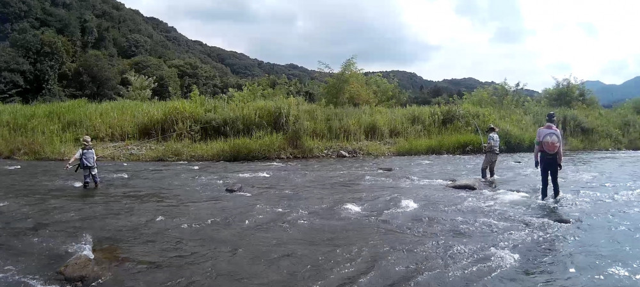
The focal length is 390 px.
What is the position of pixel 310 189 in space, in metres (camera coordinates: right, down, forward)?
(-0.26, 1.22, 10.30)

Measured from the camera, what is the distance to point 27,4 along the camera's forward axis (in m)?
74.0

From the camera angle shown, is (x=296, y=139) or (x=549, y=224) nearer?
(x=549, y=224)

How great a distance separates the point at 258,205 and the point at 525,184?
25.5 ft

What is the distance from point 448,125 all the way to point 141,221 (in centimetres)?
1855

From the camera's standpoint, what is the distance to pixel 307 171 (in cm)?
1353

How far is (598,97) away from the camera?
37.8 meters

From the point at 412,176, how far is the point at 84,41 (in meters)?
84.3

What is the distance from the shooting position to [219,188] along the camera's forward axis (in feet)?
34.0

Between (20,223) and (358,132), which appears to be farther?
(358,132)

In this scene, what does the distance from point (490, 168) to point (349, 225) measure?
21.6ft

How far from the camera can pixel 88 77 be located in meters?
56.9

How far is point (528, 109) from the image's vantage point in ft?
96.8

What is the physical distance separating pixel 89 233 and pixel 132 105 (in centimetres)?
1570

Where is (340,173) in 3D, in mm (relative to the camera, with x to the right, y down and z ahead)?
(682, 1007, 13219)

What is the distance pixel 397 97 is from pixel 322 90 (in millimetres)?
15870

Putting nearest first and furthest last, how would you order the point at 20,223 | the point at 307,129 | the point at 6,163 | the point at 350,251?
1. the point at 350,251
2. the point at 20,223
3. the point at 6,163
4. the point at 307,129

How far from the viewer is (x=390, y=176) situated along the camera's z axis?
40.8 ft

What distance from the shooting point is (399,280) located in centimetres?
489

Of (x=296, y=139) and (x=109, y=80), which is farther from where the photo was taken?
(x=109, y=80)

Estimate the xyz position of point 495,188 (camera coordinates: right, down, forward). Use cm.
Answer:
(476, 121, 1062)

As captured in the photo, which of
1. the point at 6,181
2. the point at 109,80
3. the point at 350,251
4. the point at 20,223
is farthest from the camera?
the point at 109,80

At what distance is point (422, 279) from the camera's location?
16.2 ft
